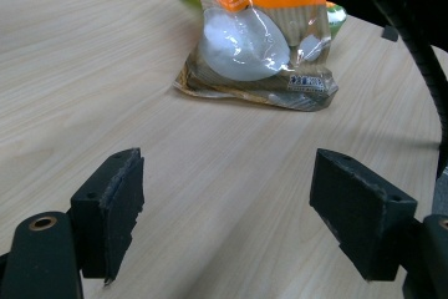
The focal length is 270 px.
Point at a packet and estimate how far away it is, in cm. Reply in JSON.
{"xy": [255, 60], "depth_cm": 23.2}
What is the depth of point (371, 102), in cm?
27.2
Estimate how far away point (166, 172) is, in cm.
18.8
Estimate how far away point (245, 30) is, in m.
0.24
